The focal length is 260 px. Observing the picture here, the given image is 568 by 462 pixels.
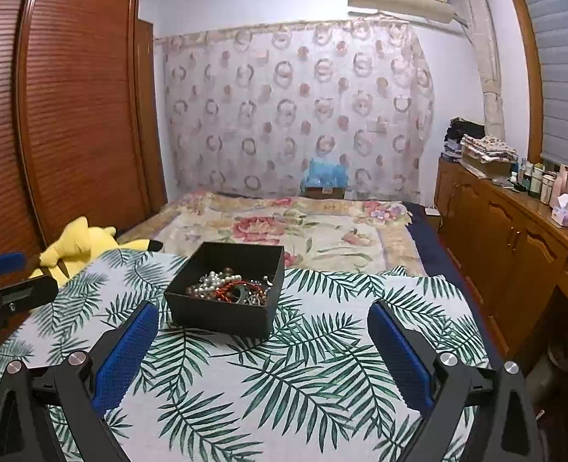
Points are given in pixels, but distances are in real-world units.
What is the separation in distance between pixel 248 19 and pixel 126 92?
131.9cm

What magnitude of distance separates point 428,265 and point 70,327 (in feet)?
3.613

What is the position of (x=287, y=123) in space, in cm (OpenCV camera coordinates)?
(4.0, -87.3, 199.5)

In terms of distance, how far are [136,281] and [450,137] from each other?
2.261 m

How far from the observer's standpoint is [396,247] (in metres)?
1.039

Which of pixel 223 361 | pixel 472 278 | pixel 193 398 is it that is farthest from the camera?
pixel 472 278

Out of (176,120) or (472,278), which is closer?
(472,278)

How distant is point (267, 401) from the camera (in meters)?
0.217

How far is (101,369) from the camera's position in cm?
5.9

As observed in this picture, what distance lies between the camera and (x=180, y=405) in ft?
0.671

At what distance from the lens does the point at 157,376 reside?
233mm

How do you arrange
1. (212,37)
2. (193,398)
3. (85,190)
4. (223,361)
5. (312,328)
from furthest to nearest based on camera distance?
(212,37)
(85,190)
(312,328)
(223,361)
(193,398)

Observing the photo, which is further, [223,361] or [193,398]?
[223,361]

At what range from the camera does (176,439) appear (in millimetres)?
168

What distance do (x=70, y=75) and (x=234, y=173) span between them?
1.635 meters

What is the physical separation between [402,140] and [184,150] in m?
1.915

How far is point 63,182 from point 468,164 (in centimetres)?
230.4

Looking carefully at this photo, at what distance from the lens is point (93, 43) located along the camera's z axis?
0.724 metres

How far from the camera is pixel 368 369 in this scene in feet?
0.804

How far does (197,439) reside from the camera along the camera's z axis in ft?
0.565

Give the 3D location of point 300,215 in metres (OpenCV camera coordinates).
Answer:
(0.085, -0.081, 1.358)

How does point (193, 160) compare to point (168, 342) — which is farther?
point (193, 160)

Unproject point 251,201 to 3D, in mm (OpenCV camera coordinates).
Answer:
(-194, -176, 1539)
